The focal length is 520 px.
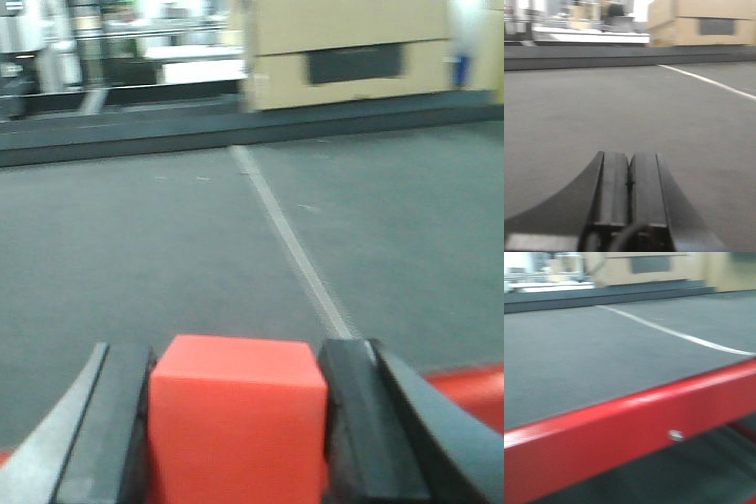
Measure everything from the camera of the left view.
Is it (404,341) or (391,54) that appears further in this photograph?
(391,54)

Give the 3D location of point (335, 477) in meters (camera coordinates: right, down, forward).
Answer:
(0.014, 0.039, 0.093)

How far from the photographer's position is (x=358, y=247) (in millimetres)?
779

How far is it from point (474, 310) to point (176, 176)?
65.3 cm

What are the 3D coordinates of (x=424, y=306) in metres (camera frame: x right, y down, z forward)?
(0.209, 0.065, 0.645)

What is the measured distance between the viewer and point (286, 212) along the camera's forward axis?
0.901 metres

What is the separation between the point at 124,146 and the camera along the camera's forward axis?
3.979 ft

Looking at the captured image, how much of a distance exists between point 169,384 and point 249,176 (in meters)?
0.978

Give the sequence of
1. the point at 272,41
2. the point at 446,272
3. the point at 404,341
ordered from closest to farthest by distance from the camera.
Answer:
the point at 404,341 → the point at 446,272 → the point at 272,41

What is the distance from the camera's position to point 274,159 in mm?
1153

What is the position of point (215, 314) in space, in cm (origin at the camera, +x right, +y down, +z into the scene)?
(-4.5, 7.7, 63.8)

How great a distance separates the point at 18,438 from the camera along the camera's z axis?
18.56 inches

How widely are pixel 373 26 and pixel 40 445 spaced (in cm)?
126.4

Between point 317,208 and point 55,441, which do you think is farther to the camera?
point 317,208

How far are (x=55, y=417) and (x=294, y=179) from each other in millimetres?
975

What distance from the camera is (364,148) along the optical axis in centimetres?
119.3

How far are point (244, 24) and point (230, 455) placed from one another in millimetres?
1206

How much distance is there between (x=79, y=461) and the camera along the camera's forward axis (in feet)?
0.260

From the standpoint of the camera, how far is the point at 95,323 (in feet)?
2.060

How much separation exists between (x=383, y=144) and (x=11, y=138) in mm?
854

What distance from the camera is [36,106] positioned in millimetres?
1547

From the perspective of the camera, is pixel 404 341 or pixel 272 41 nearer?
pixel 404 341

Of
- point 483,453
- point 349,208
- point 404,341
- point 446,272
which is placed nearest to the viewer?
point 483,453
